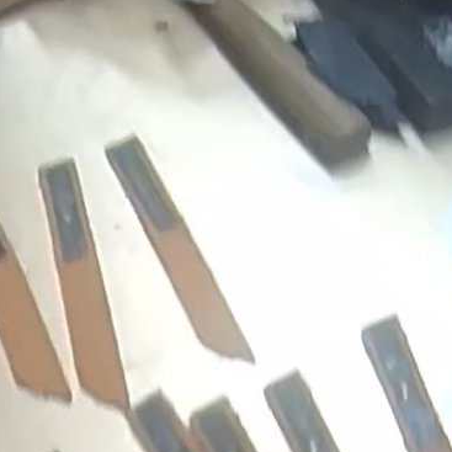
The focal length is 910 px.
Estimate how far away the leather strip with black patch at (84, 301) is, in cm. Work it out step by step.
Edges: (53, 162), (108, 406)
True size ≈ 10.3 cm
Size in pixels = √((108 − 53)² + (406 − 162)²) = 250 px
Depth = focal length × true size ÷ size in pixels = 910 × 10.3 ÷ 250 = 37.5 cm
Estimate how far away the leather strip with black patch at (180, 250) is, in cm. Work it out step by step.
Edges: (119, 139), (233, 360)
True size ≈ 10.7 cm
Size in pixels = √((233 − 119)² + (360 − 139)²) = 249 px
Depth = focal length × true size ÷ size in pixels = 910 × 10.7 ÷ 249 = 39.1 cm
